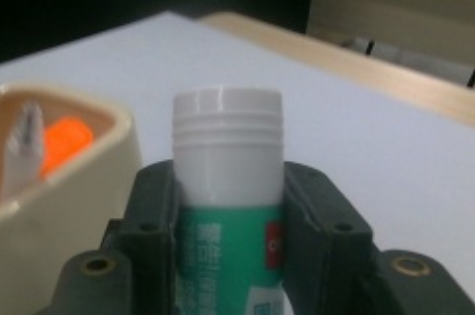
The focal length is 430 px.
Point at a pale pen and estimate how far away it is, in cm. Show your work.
Position in the image: (22, 146)
Edges: (4, 151), (41, 154)
Size in pixels = √((41 − 4)² + (154 − 151)²) = 37 px
Real size ≈ 1.1 cm
Distance = focal length × real size ÷ size in pixels = 430 × 1.1 ÷ 37 = 12.8 cm
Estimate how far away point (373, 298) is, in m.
0.067
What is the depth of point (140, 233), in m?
0.073
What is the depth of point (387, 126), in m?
0.332
